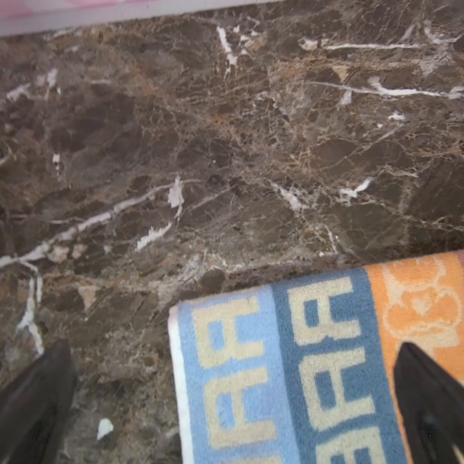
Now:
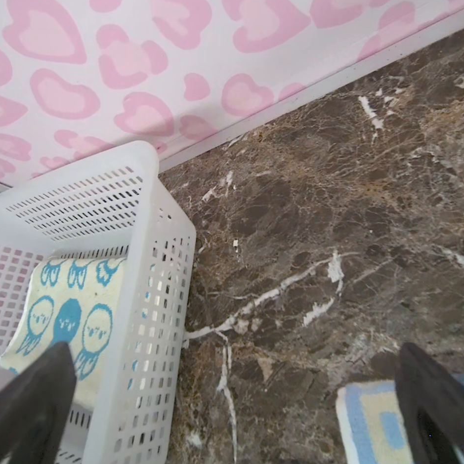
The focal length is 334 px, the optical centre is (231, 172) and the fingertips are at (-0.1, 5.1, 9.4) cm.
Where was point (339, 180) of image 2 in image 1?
[189, 106]
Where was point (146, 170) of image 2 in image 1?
out of view
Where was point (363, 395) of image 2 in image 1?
[195, 310]
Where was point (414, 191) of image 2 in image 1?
[255, 130]
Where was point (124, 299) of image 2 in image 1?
out of view
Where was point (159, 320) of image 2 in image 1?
out of view
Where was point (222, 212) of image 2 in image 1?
[37, 118]
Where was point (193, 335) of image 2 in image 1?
out of view
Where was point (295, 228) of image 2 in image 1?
[135, 149]
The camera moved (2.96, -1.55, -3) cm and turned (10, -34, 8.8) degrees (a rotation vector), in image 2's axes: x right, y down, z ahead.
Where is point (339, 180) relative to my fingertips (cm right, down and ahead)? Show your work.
Same point in image 1: (189, 106)
Lens distortion: small
With the camera's turn undone = (189, 106) rotated by (-10, 34, -8.8) degrees = (392, 154)
Parallax in x = 392 - 339 = 53 px
Pixels from centre = 392 - 231 = 161 px
Depth = (focal length * move right - pixels from centre * move ahead) / parallax = (334 * 2.96 - 161 * (-3)) / 53 = (988.64 - (-483)) / 53 = 1471.64 / 53 = 27.8 cm
Right of the camera = (x - centre x) * depth / focal length = (339 - 231) * 27.8 / 334 = 9.0 cm
Down from the camera = (y - centre y) * depth / focal length = (180 - 172) * 27.8 / 334 = 0.7 cm
Offset = (right, down, depth) - fingertips = (9.0, 0.7, 27.8) - (-0.1, 5.1, 9.4) = (9.1, -4.4, 18.4) cm
Between the fingers? no
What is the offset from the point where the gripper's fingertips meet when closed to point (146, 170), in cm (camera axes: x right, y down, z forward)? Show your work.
Same point in image 1: out of view, so can't triangulate
Depth ≈ 26.4 cm
Right of the camera = (x - centre x) * depth / focal length = (146 - 231) * 26.4 / 334 = -6.7 cm
Down from the camera = (y - centre y) * depth / focal length = (170 - 172) * 26.4 / 334 = -0.2 cm
Offset = (right, down, depth) - fingertips = (-6.7, -0.2, 26.4) - (-0.1, 5.1, 9.4) = (-6.6, -5.3, 17.0) cm
Between the fingers? no
